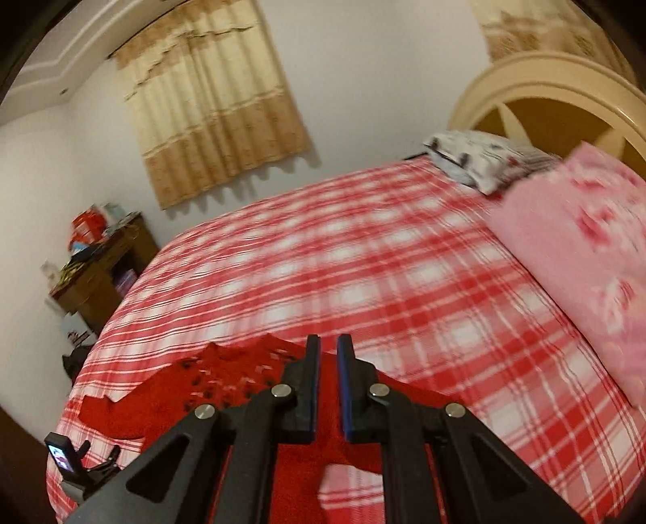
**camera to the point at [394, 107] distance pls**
About 153.1 centimeters from the camera.

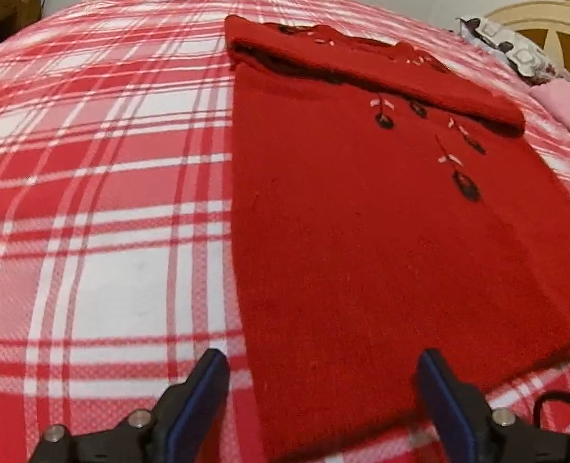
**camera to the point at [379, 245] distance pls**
About 15.0 centimeters from the camera.

